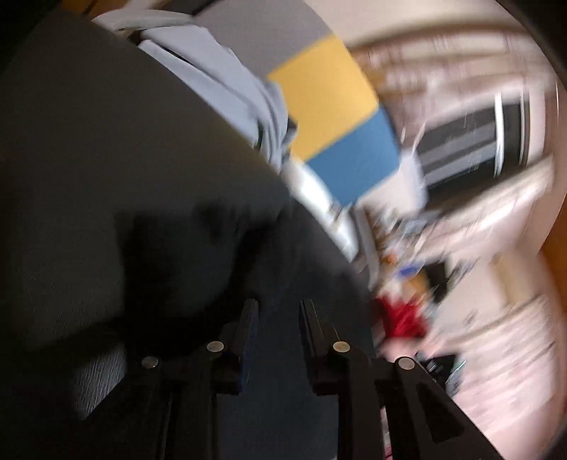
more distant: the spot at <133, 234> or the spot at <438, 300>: The spot at <438, 300>.
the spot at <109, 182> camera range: 0.118 metres.
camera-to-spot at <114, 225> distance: 0.115 metres.
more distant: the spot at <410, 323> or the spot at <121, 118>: The spot at <410, 323>.
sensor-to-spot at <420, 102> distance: 0.689 metres.
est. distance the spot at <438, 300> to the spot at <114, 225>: 3.131 metres.
